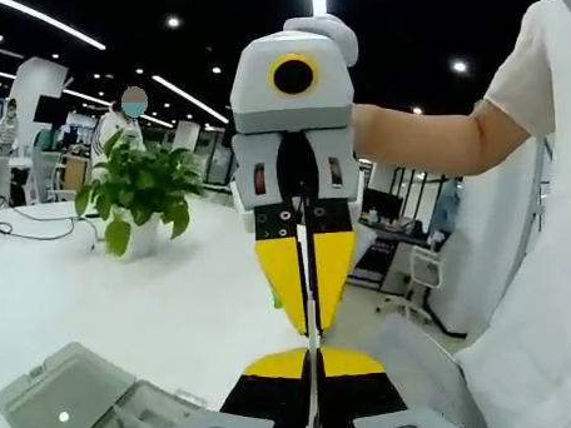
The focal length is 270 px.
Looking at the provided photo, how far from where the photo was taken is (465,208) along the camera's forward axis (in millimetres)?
2193

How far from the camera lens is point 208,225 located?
1181 millimetres

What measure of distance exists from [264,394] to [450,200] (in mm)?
2950

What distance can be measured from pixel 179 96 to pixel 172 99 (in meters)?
0.211

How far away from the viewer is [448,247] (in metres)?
2.334

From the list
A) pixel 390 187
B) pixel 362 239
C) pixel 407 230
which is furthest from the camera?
pixel 390 187

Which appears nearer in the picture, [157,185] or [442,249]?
[157,185]

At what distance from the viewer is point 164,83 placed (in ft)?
14.017

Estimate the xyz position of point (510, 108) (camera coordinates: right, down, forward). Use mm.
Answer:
(278, -143, 223)

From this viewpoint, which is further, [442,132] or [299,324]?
[442,132]

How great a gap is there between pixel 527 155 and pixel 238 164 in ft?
7.049

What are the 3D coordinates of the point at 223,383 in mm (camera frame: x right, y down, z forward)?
(-89, 224, 294)

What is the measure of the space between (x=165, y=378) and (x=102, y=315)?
0.177m

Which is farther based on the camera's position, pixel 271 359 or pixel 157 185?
pixel 157 185

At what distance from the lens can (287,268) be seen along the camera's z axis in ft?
0.396

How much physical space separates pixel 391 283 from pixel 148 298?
9.650 ft

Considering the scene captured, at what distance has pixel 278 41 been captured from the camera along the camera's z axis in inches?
4.99

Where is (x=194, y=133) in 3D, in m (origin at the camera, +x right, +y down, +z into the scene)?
(-1.874, -1.658, 5.020)

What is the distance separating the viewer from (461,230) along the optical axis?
217.6cm

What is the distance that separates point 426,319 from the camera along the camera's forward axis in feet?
7.456

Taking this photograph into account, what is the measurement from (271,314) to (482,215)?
221.3 cm

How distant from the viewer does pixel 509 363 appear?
10.5 cm

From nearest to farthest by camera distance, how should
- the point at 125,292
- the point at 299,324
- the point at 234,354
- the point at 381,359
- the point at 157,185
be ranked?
1. the point at 299,324
2. the point at 381,359
3. the point at 234,354
4. the point at 125,292
5. the point at 157,185
